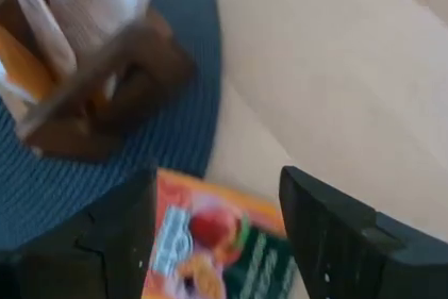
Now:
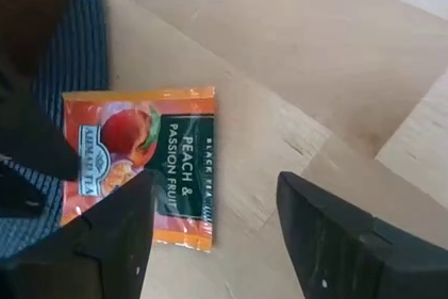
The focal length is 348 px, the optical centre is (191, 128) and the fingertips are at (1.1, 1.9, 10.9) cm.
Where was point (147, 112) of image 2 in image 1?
[240, 215]
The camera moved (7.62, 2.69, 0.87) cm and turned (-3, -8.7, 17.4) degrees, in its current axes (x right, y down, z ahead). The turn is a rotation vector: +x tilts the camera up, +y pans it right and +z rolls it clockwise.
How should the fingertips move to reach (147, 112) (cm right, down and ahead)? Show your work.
Same point in image 1: (240, 215)
Lens distortion: small
With the camera's turn undone = (240, 215) rotated by (3, 8.7, -17.4) degrees = (316, 172)
Parallax in x = 316 - 147 = 169 px
Pixels from centre = 316 - 191 = 125 px
Depth = (focal length * move right - pixels from centre * move ahead) / parallax = (348 * 7.62 - 125 * 0.87) / 169 = (2651.76 - 108.75) / 169 = 2543.01 / 169 = 15.0 cm
Right of the camera = (x - centre x) * depth / focal length = (147 - 191) * 15.0 / 348 = -1.9 cm
Down from the camera = (y - centre y) * depth / focal length = (112 - 128) * 15.0 / 348 = -0.7 cm
From the fingertips = (right, down, depth) - fingertips = (-1.9, -0.7, 15.0) - (1.1, 1.9, 10.9) = (-3.0, -2.6, 4.1) cm
Would closing now pinch that exact spot? no
